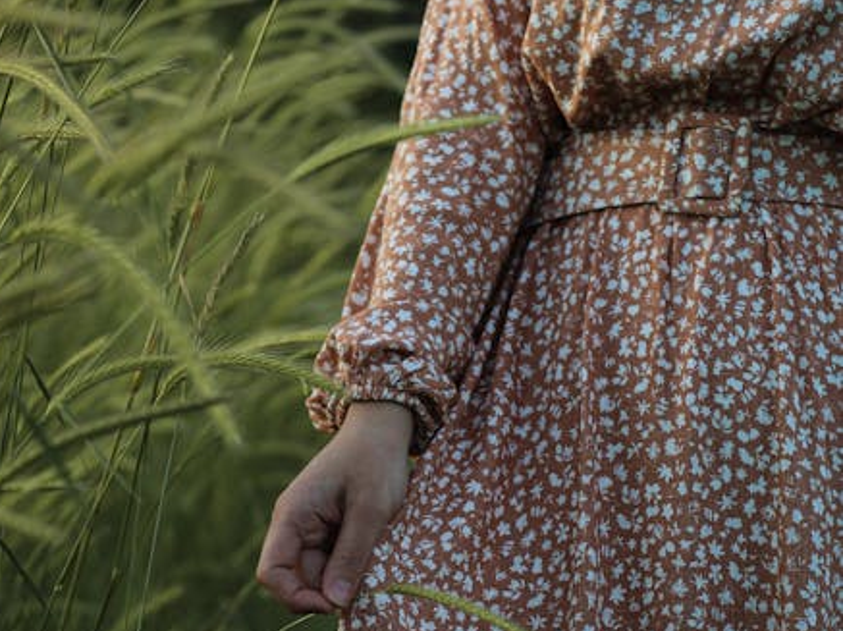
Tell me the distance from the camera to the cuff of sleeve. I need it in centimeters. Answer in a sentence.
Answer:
The camera is separated from the cuff of sleeve by 141 cm.
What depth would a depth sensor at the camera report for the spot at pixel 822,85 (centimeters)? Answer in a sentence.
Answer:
The picture puts the spot at pixel 822,85 at a depth of 141 cm.
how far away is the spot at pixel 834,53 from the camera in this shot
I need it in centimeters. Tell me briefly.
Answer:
The depth of the spot at pixel 834,53 is 141 cm.
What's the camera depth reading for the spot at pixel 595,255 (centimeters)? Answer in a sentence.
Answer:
The camera sees the spot at pixel 595,255 at a depth of 146 cm.
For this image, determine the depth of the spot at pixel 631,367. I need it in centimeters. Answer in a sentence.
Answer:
The picture puts the spot at pixel 631,367 at a depth of 144 cm.
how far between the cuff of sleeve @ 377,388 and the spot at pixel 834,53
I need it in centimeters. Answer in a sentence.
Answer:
The cuff of sleeve @ 377,388 and the spot at pixel 834,53 sit about 33 cm from each other.
